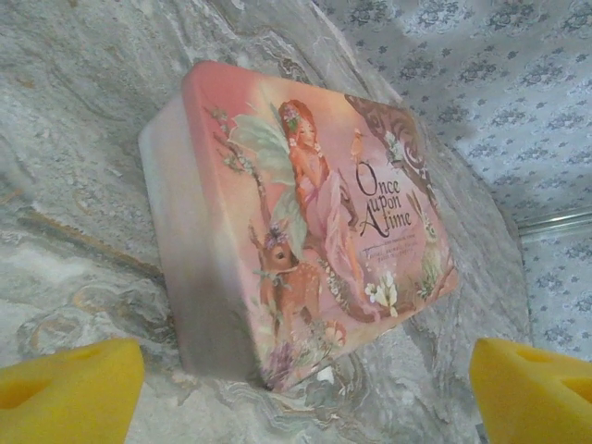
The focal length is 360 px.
From the fingertips, the distance to the pink box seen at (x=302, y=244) comes to 12.0 cm.
